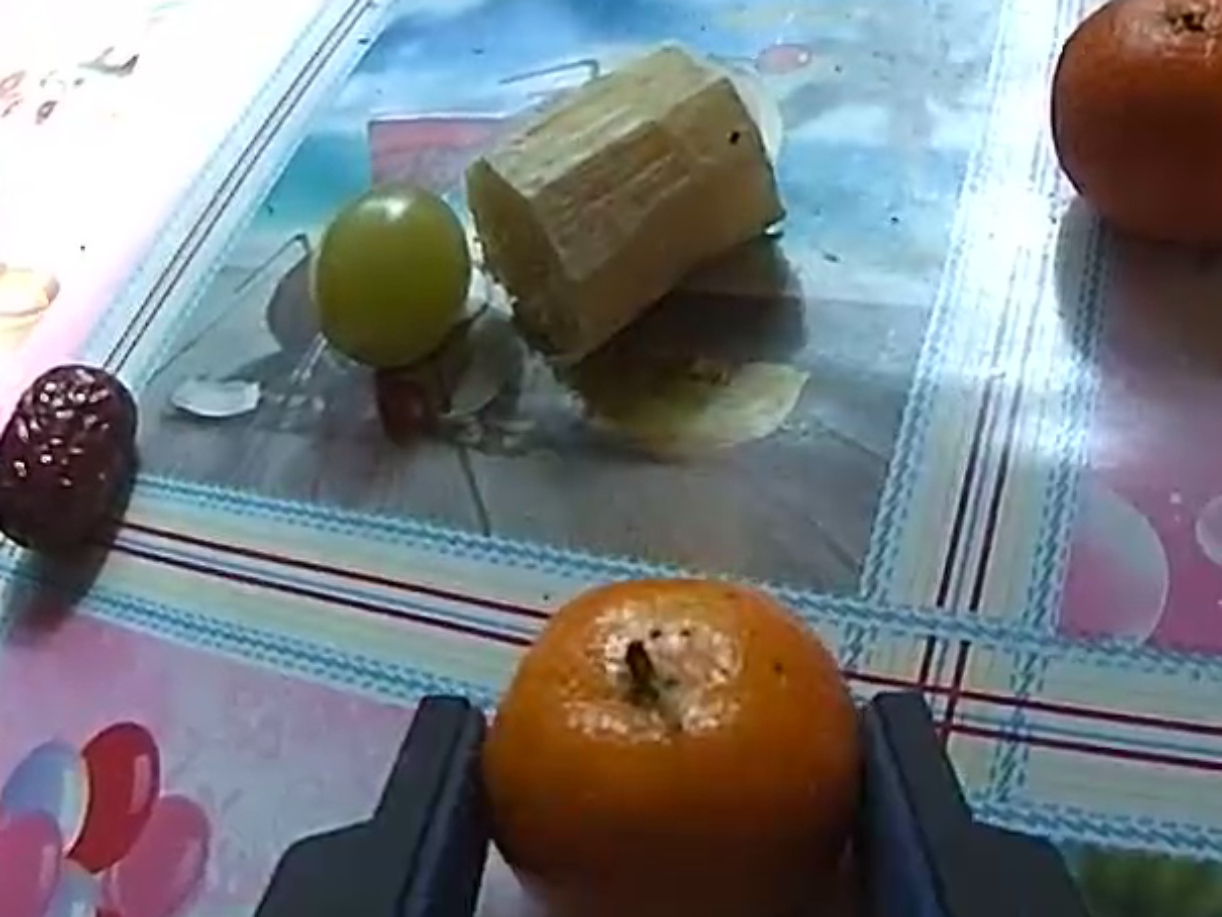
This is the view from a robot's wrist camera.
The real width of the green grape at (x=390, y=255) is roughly 23 mm.
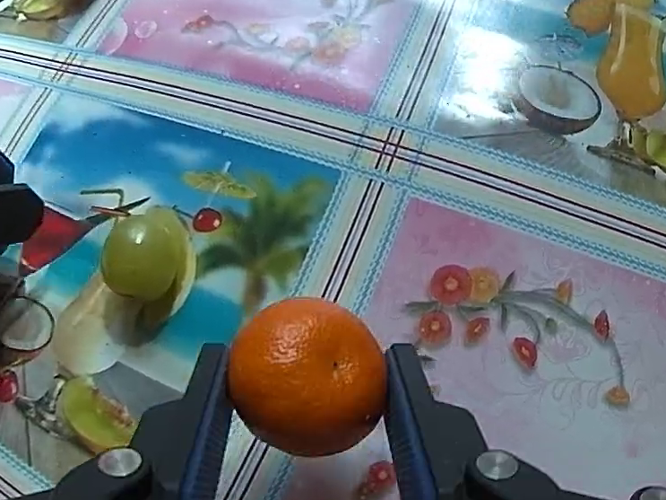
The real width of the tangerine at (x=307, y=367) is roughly 33 mm.
